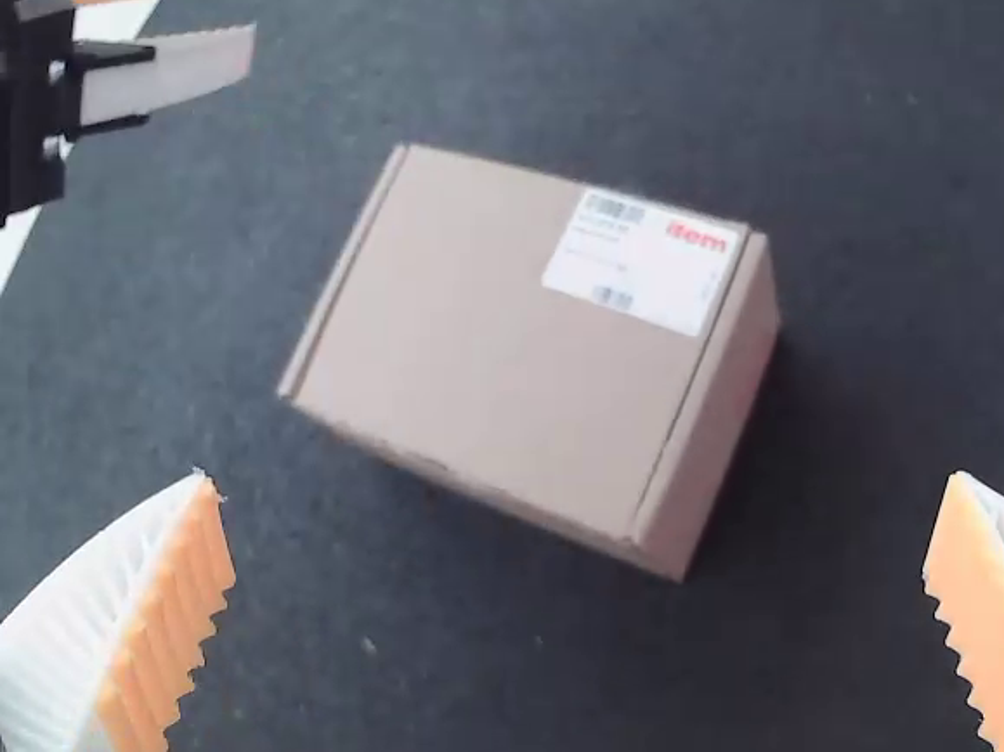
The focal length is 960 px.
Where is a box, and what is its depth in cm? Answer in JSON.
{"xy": [521, 354], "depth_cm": 37.1}
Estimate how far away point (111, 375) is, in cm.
54.8
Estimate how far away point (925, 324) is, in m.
0.422
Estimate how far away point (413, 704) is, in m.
0.423
